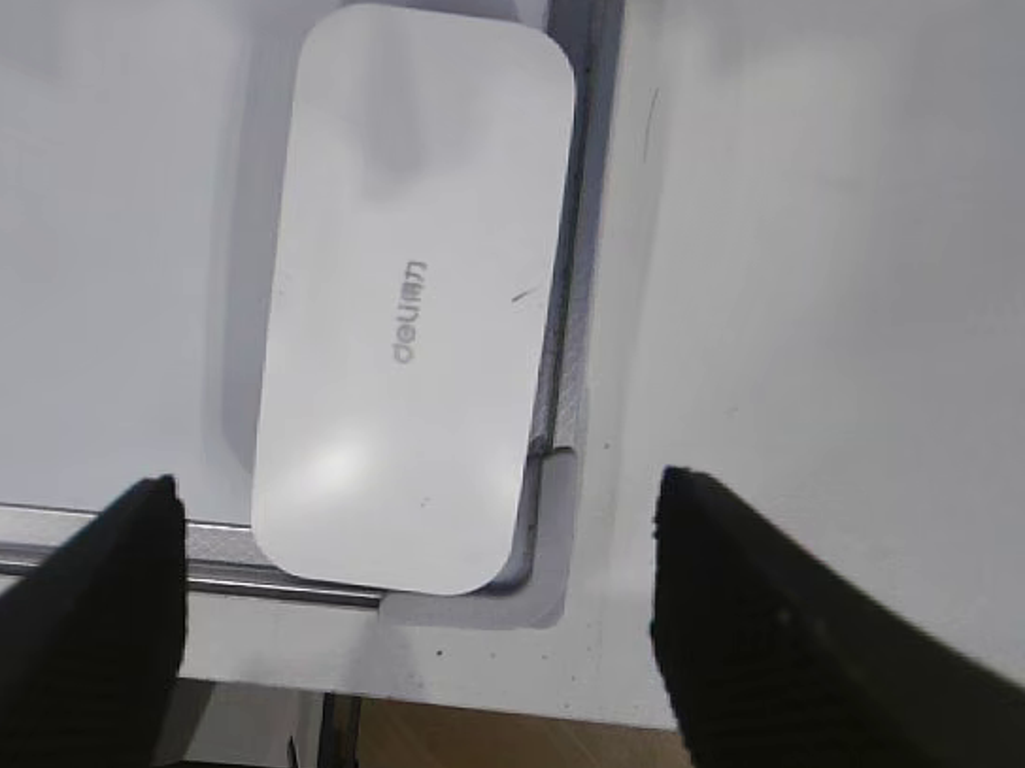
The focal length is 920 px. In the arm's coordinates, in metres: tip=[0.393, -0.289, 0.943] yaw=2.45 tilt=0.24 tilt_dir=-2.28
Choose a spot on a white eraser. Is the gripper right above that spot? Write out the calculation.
White eraser: pixel (412, 319)
Where the gripper would land: (407, 380)
Gap right in the image ≈ 0.001 m
Gap up in the image ≈ 0.014 m
Image right, in the arm's axes = (cos(yaw), sin(yaw)) = (cos(2.45), sin(2.45)) = (-0.770, 0.638)
Image up, in the arm's axes = (-sin(yaw), cos(yaw)) = (-0.638, -0.770)
Move = gap right · image right + gap up · image up = 0.001 · (-0.770, 0.638) + 0.014 · (-0.638, -0.770) = (-0.010, -0.010) m
New position = tip + move = (0.393, -0.289) + (-0.010, -0.010) = (0.383, -0.299) m
Length of the move = √((-0.010)² + (-0.010)²) = 0.014 m
Lined up (within 0.02 m)? 0.014 < 0.02, so yes
